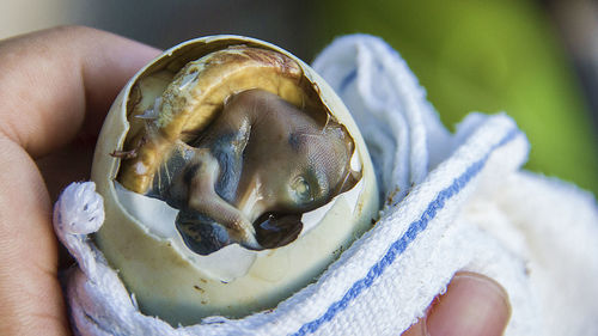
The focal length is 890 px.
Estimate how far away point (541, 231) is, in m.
0.230
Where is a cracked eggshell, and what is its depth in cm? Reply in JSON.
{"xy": [229, 266], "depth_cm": 15.0}
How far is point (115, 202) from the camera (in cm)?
15.1
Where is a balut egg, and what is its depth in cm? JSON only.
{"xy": [229, 179], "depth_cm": 16.2}
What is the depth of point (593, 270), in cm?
23.4
